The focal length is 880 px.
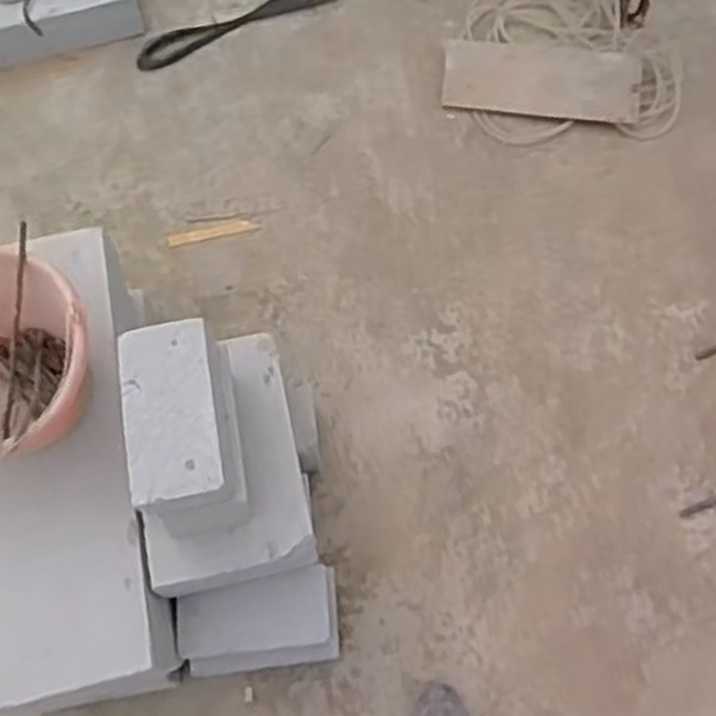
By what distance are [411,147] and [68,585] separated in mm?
1047

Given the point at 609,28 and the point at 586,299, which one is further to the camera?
the point at 609,28

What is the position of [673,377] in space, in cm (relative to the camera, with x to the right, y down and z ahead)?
(54.1, 3.2, 149.3)

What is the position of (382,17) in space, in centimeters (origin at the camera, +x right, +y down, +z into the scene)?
(5.3, -74.8, 187.6)

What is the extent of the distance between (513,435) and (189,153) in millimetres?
840

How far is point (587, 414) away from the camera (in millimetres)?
1471

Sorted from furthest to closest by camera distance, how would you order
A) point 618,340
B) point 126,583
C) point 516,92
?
point 516,92 > point 618,340 > point 126,583

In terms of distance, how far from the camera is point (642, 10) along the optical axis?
5.788ft

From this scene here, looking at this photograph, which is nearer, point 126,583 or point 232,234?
point 126,583

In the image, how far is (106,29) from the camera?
1.814 metres

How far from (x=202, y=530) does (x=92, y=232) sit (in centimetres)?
46.1

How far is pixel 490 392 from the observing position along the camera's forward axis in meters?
1.502

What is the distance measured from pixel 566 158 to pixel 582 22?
363 mm

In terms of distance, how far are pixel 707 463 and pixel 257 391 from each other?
30.00 inches

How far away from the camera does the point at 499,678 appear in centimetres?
132.6

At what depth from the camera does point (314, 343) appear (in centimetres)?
154.8

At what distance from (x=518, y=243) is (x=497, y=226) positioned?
0.180 feet

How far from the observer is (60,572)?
109.2cm

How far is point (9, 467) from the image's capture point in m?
1.129

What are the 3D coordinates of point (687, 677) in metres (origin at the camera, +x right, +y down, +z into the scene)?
(0.485, 0.467, 1.314)

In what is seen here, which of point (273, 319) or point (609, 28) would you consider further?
point (609, 28)

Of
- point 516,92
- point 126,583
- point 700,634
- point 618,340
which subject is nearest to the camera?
point 126,583

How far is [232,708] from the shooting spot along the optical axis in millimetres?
1327
